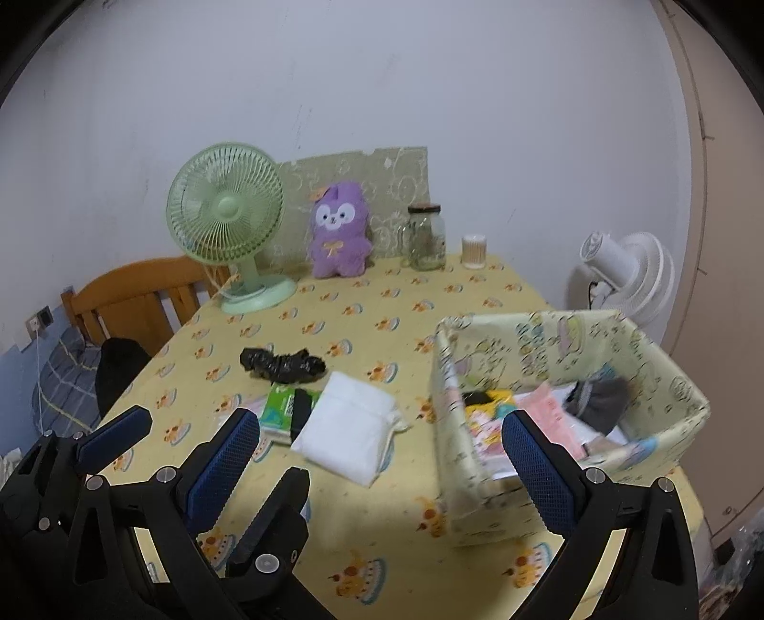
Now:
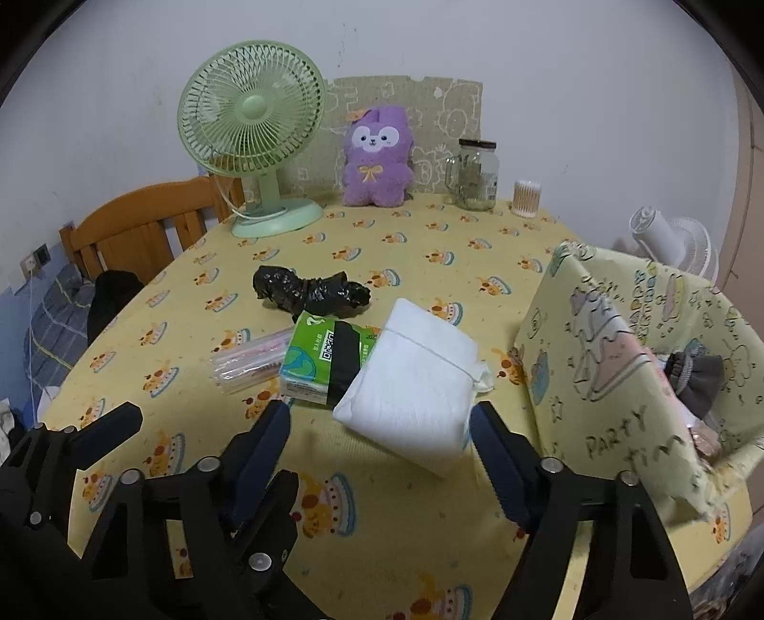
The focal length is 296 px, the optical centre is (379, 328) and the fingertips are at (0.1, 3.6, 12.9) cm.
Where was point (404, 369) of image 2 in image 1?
[335, 418]
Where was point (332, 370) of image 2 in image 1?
[292, 421]
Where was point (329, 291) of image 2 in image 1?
[294, 365]
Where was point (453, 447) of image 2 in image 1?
[370, 466]
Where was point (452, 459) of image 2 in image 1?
[371, 474]
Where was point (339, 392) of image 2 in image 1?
[296, 435]
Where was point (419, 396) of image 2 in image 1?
[345, 435]
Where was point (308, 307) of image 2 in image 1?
[280, 378]
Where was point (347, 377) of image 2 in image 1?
[301, 425]
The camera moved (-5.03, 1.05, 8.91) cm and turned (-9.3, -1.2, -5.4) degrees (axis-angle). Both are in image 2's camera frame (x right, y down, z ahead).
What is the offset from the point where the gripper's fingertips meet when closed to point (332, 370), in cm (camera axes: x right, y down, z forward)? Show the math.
Match in image 1: (292, 421)
Lens distortion: too large to triangulate
Depth ≈ 16.7 cm
Right of the camera = (x - centre x) × depth / focal length = (332 - 379) × 16.7 / 296 = -2.7 cm
Down from the camera = (y - centre y) × depth / focal length = (370 - 328) × 16.7 / 296 = 2.4 cm
From the fingertips = (right, down, depth) - fingertips = (-2.7, 2.4, 16.7) - (0.1, 3.6, 12.9) = (-2.8, -1.2, 3.8) cm
Between the fingers? no
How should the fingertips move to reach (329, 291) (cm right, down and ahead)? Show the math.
Match in image 1: (294, 365)
Lens distortion: too large to triangulate
Depth ≈ 24.4 cm
Right of the camera = (x - centre x) × depth / focal length = (329 - 379) × 24.4 / 296 = -4.1 cm
Down from the camera = (y - centre y) × depth / focal length = (291 - 328) × 24.4 / 296 = -3.0 cm
From the fingertips = (right, down, depth) - fingertips = (-4.1, -3.0, 24.4) - (0.1, 3.6, 12.9) = (-4.2, -6.6, 11.5) cm
Between the fingers? no
